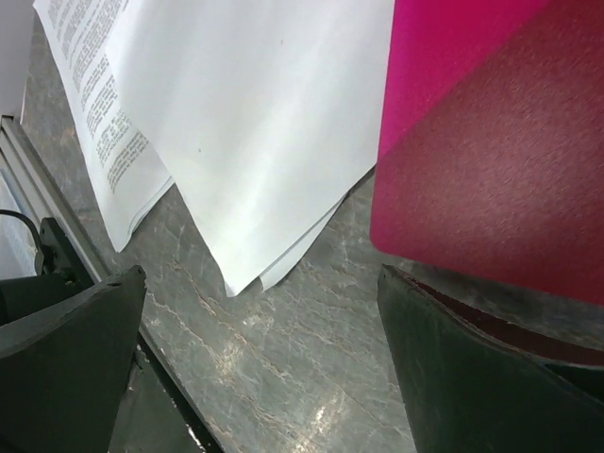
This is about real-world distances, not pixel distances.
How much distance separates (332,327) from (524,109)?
0.363ft

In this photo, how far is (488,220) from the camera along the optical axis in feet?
0.463

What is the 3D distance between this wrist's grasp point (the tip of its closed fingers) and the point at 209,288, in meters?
0.098

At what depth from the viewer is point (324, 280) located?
0.605 ft

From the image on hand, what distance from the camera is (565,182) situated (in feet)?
0.419

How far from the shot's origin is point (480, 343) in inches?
3.29

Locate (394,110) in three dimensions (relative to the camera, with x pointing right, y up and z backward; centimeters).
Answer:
(3.5, 4.4, -16.0)

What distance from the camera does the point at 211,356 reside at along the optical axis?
0.784 ft

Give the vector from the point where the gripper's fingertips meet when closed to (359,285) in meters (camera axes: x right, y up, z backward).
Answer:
(0.039, -0.007, -0.025)

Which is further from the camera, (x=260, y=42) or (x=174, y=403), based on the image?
(x=174, y=403)

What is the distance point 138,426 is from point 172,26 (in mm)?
285

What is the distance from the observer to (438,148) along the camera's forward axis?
0.150 metres

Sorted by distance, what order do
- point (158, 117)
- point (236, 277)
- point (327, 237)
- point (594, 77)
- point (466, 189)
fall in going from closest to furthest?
point (594, 77) < point (466, 189) < point (327, 237) < point (236, 277) < point (158, 117)

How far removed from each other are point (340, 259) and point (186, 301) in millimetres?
121

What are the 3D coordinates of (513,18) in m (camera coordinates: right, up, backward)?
(0.066, 0.065, -0.133)

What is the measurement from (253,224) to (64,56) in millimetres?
283

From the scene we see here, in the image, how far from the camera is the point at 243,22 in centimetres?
20.6

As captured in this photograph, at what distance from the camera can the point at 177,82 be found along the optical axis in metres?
0.244

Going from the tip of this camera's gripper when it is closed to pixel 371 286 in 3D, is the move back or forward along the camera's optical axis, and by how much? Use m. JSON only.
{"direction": "forward", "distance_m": 0.022}

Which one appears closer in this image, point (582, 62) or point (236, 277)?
point (582, 62)

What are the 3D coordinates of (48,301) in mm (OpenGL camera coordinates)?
(-205, -61, -310)

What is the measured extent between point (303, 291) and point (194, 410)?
0.416ft

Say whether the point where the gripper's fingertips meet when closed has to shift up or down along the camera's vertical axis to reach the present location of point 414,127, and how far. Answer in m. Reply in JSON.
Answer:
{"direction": "up", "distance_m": 0.054}

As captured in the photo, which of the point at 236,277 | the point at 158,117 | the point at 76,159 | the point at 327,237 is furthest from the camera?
the point at 76,159

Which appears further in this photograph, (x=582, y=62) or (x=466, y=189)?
(x=466, y=189)

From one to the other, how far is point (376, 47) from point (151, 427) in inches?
11.16

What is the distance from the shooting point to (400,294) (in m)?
0.129
